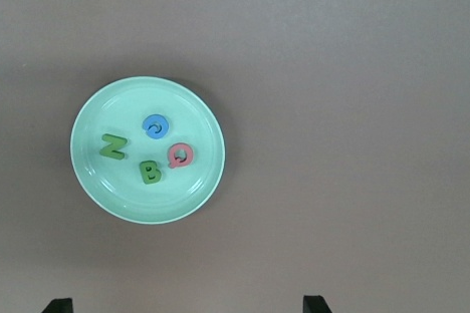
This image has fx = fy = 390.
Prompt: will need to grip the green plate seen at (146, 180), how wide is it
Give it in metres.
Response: It's about 0.197 m across.

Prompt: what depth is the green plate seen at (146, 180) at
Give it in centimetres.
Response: It's about 52.7 cm away.

